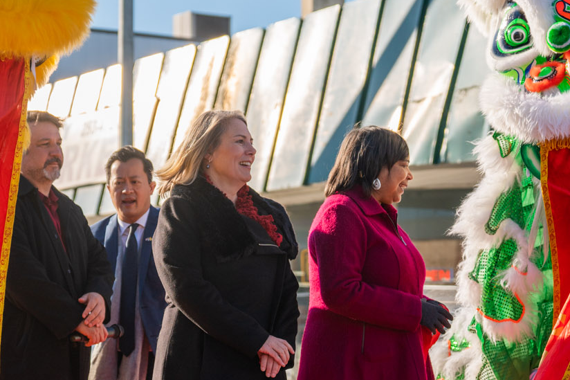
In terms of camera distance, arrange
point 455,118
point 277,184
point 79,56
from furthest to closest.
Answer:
point 79,56, point 277,184, point 455,118

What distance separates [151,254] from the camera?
6.17 meters

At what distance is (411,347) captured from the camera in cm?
491

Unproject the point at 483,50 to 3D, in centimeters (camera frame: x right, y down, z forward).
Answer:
(214, -150, 1377)

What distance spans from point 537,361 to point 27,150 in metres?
2.34

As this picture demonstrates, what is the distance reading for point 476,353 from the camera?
540 cm

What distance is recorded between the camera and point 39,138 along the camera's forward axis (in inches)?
217

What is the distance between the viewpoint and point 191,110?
58.3 feet

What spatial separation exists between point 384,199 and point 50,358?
4.92 ft

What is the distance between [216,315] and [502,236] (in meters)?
1.52

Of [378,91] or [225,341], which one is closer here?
[225,341]

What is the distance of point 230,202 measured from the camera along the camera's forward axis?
15.5 ft

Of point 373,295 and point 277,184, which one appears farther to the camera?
point 277,184

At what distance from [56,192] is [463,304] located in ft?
6.09

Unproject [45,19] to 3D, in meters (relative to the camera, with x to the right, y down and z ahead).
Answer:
(-0.78, -0.56, 4.12)

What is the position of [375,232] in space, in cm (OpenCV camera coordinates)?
(35, 17, 498)

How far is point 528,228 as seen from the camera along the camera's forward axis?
538 cm

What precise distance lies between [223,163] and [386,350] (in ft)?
3.09

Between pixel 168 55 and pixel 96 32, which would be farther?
pixel 96 32

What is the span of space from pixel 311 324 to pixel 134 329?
4.48 feet

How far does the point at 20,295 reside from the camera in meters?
4.88

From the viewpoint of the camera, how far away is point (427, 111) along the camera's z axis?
1378cm

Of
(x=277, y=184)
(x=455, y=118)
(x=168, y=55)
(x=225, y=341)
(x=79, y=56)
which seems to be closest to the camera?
(x=225, y=341)
